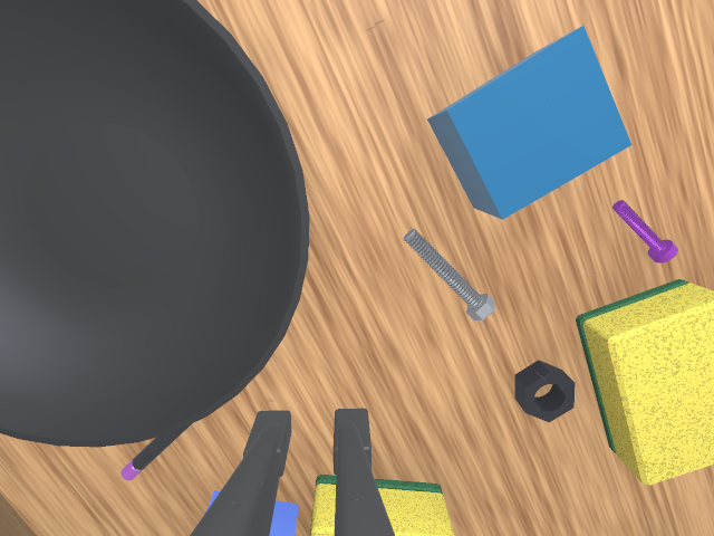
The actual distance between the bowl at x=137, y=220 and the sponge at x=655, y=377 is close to 10.0 in.
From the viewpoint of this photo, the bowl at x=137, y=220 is 7.7 in away.
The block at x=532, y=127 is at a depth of 6.1 in.
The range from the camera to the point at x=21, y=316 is 7.7 in.
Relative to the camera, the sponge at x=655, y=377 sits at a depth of 7.7 in.
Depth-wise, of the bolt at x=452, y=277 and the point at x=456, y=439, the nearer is the bolt at x=452, y=277.
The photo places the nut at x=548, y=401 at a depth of 8.8 in.
